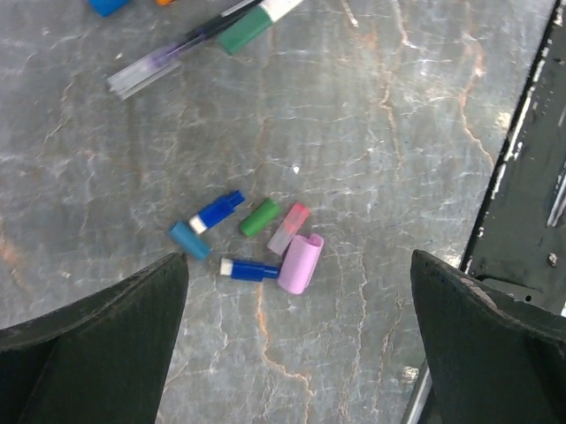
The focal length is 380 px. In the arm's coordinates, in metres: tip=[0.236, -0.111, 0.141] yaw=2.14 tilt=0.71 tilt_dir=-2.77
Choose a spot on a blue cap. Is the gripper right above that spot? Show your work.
Blue cap: pixel (180, 233)
Going straight down, the gripper lands at: (270, 207)
Offset right in the image ≈ -0.062 m
Offset up in the image ≈ -0.015 m
Image right, in the arm's axes = (cos(yaw), sin(yaw)) = (cos(2.14), sin(2.14)) = (-0.539, 0.842)
Image up, in the arm's axes = (-sin(yaw), cos(yaw)) = (-0.842, -0.539)
Move = offset right * image right + offset up * image up = -0.062 * (-0.539, 0.842) + (-0.015) * (-0.842, -0.539) = (0.046, -0.044) m
Target = tip + move = (0.236, -0.111) + (0.046, -0.044) = (0.282, -0.155) m
Length of the move = sqrt(0.046^2 + (-0.044)^2) = 0.064 m
Lined up (within 0.02 m)? 0.064 >= 0.02, so no
